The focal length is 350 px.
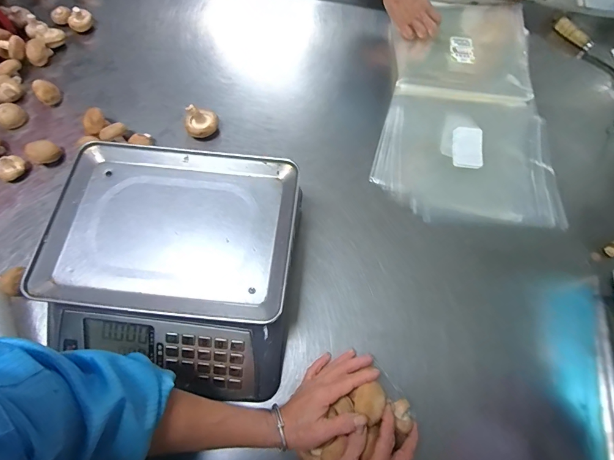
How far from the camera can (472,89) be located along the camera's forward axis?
0.71m

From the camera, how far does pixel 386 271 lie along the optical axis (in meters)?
0.58

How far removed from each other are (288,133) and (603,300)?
61.9 centimetres

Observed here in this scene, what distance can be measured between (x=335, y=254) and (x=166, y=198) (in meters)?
0.28

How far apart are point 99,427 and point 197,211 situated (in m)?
0.28

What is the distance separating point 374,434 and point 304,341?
0.518ft

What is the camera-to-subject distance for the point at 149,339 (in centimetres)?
46.8

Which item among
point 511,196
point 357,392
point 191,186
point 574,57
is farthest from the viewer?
point 574,57

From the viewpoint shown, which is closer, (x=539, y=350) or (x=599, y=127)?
(x=539, y=350)

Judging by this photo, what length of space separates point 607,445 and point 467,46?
29.64 inches

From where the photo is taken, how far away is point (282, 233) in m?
0.48

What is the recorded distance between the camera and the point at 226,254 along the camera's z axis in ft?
1.56

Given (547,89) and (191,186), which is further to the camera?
(547,89)

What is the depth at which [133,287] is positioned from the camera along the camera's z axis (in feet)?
1.48

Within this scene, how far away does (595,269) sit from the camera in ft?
1.98

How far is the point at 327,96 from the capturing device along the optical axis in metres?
0.71

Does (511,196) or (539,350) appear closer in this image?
(539,350)

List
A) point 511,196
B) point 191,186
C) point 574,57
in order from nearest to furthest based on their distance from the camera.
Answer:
point 191,186 → point 511,196 → point 574,57

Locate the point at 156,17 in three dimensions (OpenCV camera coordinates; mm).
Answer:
(-336, -475, 777)

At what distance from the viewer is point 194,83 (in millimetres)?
722

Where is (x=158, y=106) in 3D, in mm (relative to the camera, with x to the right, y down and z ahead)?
(-297, -246, 695)

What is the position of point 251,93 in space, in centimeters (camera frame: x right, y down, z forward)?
(-11.4, -28.1, 71.6)

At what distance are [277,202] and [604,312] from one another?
1.834 feet
